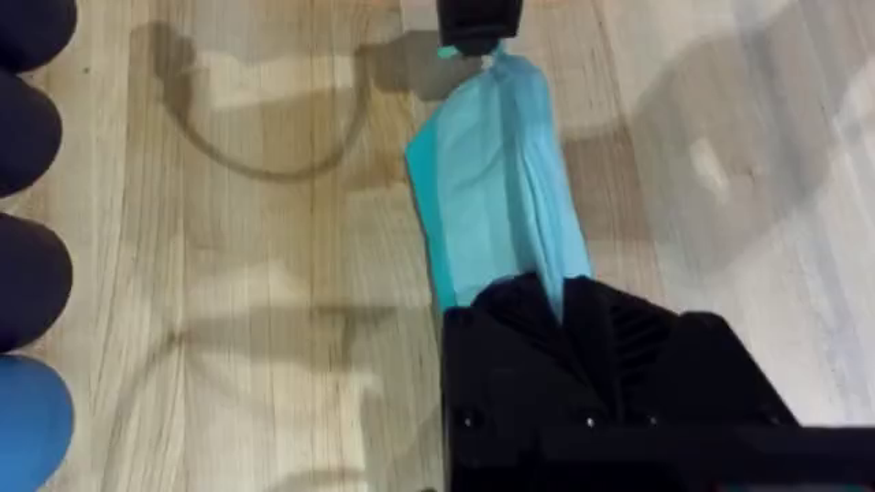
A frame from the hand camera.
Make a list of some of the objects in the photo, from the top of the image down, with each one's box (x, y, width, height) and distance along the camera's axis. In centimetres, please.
- black cup: [0, 213, 72, 140]; 25.1 cm
- blue cup: [0, 355, 74, 137]; 23.7 cm

